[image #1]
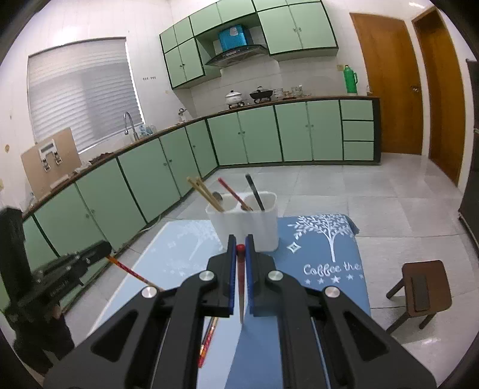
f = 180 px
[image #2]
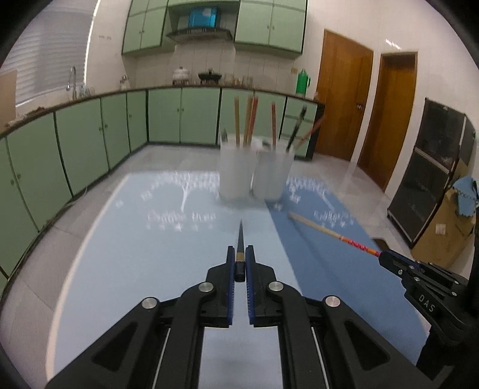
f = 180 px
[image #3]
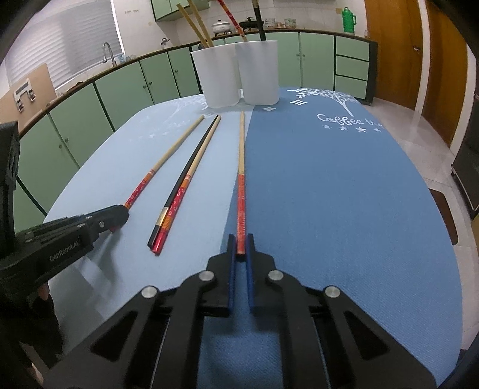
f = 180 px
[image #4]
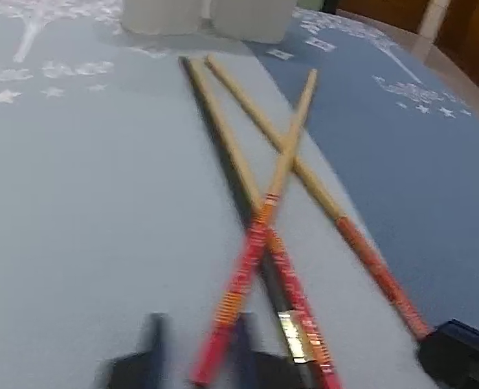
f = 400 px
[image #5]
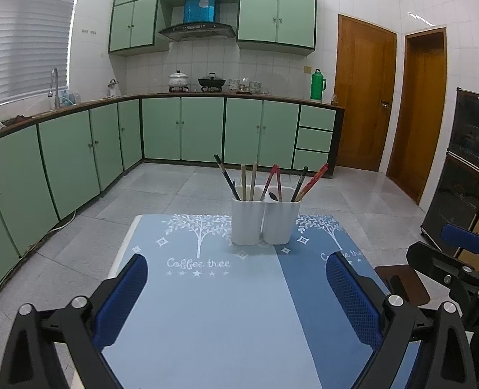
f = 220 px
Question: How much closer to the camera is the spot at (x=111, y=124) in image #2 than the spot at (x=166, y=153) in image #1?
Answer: 0.45 m

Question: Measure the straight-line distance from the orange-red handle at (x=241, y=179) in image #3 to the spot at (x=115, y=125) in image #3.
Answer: 1.57 m

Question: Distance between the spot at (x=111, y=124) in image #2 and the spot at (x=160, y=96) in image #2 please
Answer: 0.80 m

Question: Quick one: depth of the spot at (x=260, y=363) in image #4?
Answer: 0.10 m

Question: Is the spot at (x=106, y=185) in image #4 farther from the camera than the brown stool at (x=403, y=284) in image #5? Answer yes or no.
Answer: no

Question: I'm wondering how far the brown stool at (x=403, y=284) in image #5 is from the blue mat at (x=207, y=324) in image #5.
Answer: 0.86 m

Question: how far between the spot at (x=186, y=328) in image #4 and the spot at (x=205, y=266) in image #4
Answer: 0.03 m

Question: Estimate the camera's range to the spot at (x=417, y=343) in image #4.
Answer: 0.14 m

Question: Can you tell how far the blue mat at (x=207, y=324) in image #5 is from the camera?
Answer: 0.32 m

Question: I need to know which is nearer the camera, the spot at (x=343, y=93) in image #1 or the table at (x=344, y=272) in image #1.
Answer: the table at (x=344, y=272) in image #1

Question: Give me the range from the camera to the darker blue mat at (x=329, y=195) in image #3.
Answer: 0.15 m

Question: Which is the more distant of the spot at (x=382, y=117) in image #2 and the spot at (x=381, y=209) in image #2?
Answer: the spot at (x=382, y=117) in image #2

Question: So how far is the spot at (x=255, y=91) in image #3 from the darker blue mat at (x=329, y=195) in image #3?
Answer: 0.24 m

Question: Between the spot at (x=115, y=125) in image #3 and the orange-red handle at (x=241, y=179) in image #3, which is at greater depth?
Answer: the spot at (x=115, y=125) in image #3

